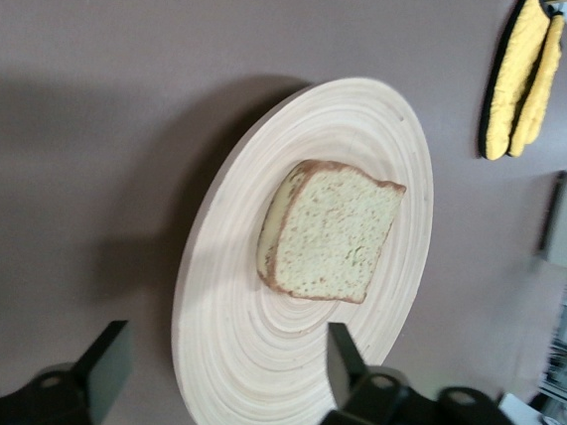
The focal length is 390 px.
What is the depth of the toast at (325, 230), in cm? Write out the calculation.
Actual span ≈ 10.8 cm
Endpoints: (300, 298), (350, 166)
Span in pixels = sqrt((350 - 300)^2 + (298 - 166)^2) = 141 px
Distance from the camera = focal length * actual span / span in pixels = 390 * 10.8 / 141 = 29.9 cm
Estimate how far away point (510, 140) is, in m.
0.605
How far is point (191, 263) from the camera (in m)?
0.212
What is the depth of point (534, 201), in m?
0.865
